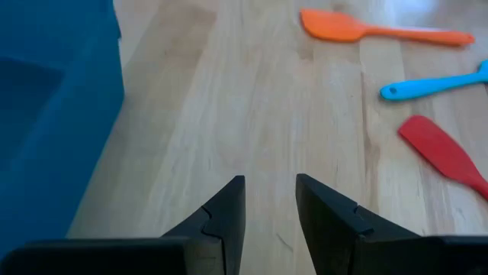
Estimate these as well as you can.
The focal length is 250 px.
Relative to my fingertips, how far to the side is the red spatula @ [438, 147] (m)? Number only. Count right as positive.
0.147
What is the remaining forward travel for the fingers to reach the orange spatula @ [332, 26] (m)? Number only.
0.168
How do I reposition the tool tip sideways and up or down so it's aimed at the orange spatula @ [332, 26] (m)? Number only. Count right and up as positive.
(0.075, 0.078)
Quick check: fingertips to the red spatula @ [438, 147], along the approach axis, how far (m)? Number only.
0.090
